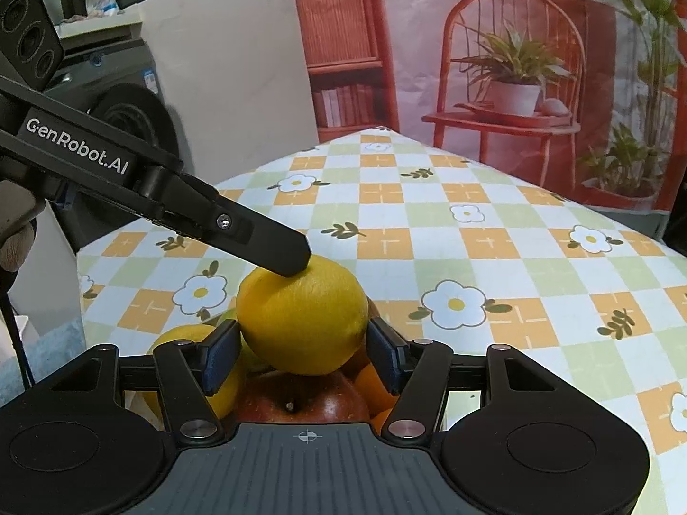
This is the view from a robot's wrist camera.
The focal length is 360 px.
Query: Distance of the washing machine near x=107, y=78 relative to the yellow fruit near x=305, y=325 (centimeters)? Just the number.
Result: 113.8
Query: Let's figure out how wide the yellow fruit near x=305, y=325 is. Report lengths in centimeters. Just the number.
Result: 4.9
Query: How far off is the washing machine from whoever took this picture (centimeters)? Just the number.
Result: 90.6
